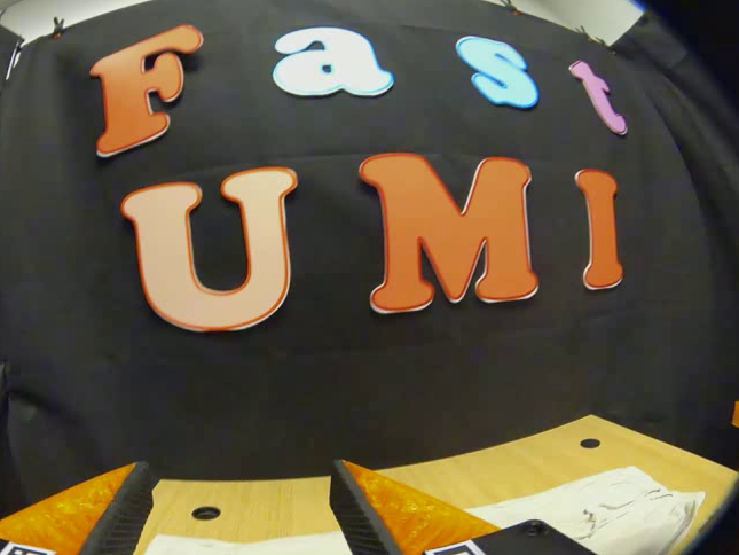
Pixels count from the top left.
Please report how much more distance separates the camera from the point at (x=245, y=249) than from the point at (x=12, y=528). Use cm.
By about 64.6 cm.

Please report how much more distance separates the camera from the point at (x=473, y=163) than from the point at (x=209, y=305). Use cm.
By about 11.8 cm.

the depth at the point at (x=105, y=79) in cm?
Around 59.8 cm.

